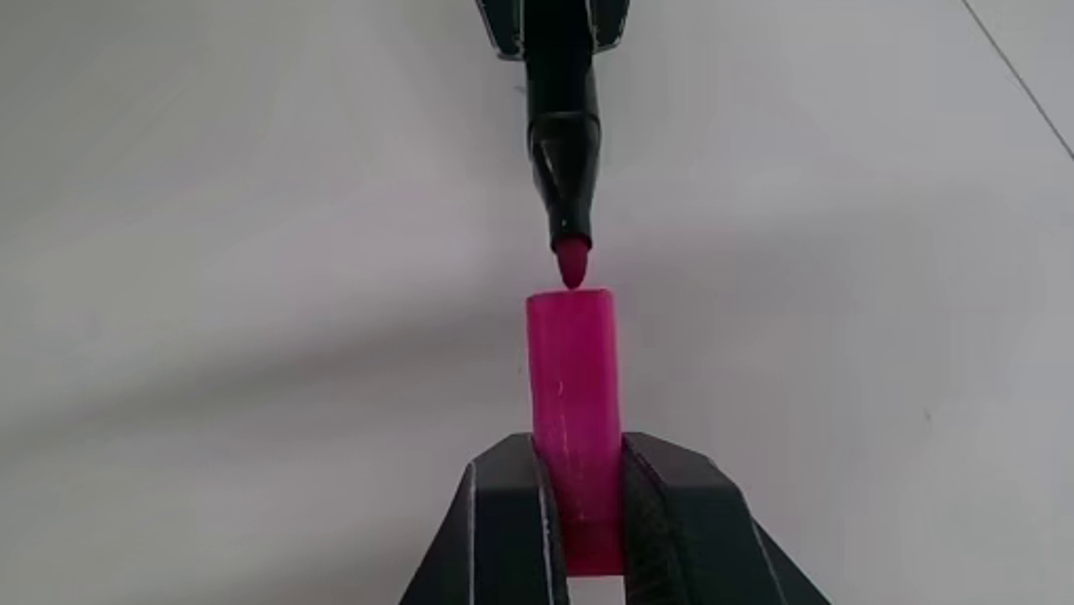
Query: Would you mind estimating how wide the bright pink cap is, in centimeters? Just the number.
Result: 1.0
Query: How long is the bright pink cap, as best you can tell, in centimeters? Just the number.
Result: 3.3
